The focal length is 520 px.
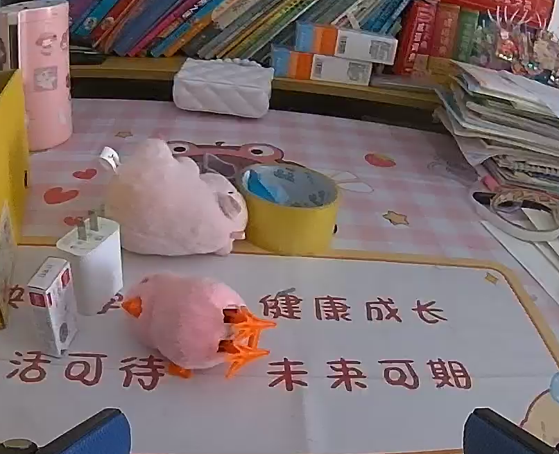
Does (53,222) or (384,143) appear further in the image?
(384,143)

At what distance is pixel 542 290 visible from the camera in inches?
16.36

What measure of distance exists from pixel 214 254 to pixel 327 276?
89mm

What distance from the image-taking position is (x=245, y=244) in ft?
1.378

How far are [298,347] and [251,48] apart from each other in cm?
55.6

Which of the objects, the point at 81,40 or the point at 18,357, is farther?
the point at 81,40

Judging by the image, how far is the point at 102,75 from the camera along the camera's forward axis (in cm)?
70.7

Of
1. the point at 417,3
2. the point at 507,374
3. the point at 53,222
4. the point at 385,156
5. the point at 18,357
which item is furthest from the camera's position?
the point at 417,3

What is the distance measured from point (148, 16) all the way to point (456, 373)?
66.2 cm

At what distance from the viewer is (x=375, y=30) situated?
0.751 m

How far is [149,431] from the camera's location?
256mm

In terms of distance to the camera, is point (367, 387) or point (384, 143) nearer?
point (367, 387)

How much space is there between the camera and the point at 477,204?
1.731 ft

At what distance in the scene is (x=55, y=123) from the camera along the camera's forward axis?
1.757 ft

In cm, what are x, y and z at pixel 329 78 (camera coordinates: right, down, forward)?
(7.1, -21.7, 73.1)

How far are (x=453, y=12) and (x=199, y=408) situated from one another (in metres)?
0.738

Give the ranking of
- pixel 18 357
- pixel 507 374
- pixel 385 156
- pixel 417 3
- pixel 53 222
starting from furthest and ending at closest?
pixel 417 3 → pixel 385 156 → pixel 53 222 → pixel 507 374 → pixel 18 357

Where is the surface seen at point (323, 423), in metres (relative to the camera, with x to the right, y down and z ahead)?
(0.025, 0.110, 0.275)

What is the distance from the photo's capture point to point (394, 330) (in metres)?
0.350

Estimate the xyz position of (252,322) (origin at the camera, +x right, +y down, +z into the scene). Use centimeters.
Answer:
(-1.5, 5.3, 28.7)

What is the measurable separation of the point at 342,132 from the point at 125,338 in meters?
0.446

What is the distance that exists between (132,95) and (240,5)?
8.17 inches

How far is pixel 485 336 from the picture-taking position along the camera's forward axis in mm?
356
